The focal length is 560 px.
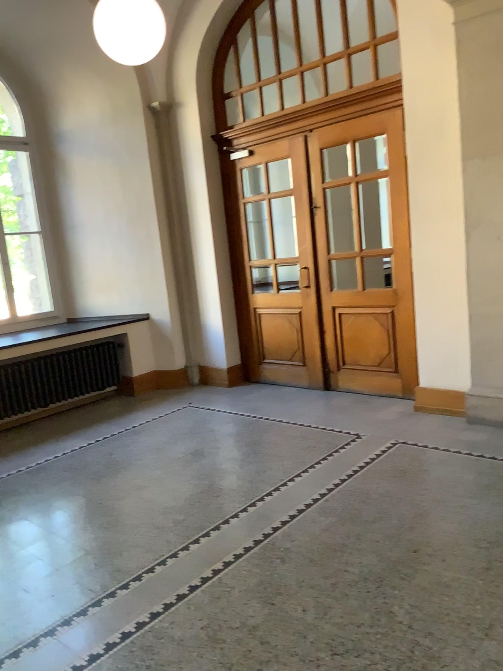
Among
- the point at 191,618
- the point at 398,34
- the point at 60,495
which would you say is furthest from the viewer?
the point at 398,34

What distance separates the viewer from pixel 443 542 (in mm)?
2842

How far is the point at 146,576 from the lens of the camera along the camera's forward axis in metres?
2.81

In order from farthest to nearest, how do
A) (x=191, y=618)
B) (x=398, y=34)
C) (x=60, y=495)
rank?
(x=398, y=34), (x=60, y=495), (x=191, y=618)

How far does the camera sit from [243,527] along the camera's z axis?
126 inches

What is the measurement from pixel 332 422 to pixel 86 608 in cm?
272

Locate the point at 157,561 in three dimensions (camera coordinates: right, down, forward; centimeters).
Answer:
(-49, 123, 294)

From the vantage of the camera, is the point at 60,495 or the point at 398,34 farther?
the point at 398,34

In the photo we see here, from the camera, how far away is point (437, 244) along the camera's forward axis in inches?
181

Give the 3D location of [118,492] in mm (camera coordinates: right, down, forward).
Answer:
(-912, 1133, 3840)

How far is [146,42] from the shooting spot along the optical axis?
388cm

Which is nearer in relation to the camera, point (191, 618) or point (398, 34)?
point (191, 618)

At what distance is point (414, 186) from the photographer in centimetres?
467

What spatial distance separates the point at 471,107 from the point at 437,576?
129 inches

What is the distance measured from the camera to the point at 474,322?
444 cm

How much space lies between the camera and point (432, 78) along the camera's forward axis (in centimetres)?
438

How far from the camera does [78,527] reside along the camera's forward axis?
3.40 m

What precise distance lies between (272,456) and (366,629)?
1985mm

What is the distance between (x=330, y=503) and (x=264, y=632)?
1.16m

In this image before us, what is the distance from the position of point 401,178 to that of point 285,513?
3096 mm

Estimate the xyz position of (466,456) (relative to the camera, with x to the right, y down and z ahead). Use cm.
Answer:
(148, 88, 382)

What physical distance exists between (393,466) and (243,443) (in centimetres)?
128
